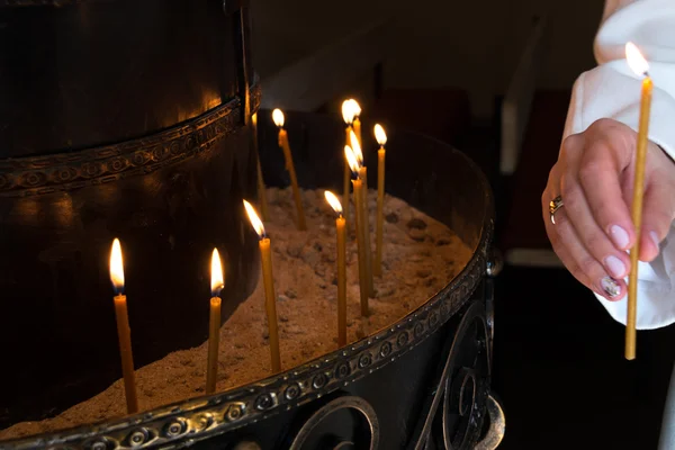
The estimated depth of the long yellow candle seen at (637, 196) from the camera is 71.8 centimeters.
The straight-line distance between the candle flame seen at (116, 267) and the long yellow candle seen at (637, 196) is 34.4 centimeters.
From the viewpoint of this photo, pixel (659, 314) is 96.3 centimeters away.
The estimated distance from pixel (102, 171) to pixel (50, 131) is 4.9 centimeters.
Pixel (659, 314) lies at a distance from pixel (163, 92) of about 44.9 centimeters.
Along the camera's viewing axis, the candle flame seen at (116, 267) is 77.2 centimeters out.
